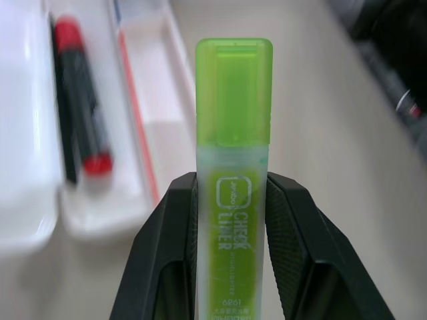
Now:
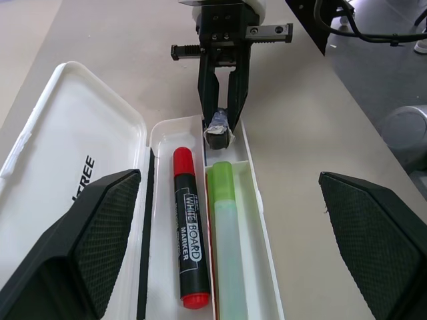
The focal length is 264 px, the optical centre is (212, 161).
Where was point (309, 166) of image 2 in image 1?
[237, 15]
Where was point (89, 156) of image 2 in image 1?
out of view
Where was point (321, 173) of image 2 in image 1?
on the gripper
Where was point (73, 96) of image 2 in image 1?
out of view
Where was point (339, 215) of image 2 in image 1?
on the gripper
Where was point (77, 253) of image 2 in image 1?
on the gripper
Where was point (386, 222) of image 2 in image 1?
on the gripper
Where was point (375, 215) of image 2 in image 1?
on the gripper
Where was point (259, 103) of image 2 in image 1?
out of view
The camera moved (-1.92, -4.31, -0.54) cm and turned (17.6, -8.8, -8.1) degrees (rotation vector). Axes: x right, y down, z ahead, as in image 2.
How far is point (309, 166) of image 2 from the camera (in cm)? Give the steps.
In image 1: (237, 15)
Lens distortion: small
With the camera's turn undone = (237, 15) rotated by (-17.6, 8.8, 8.1) degrees = (288, 112)
Disparity in y = 112 - 166 = -54 px
Pixels from centre = 112 - 161 = -49 px
Depth = (focal length * move down - pixels from centre * move ahead) / disparity = (264 * (-4.31) - (-49) * (-0.54)) / (-54) = (-1137.84 - 26.46) / (-54) = -1164.3 / (-54) = 21.6 cm
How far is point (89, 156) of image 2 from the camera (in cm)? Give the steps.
In image 1: out of view, so can't triangulate
Estimated depth: about 17.7 cm
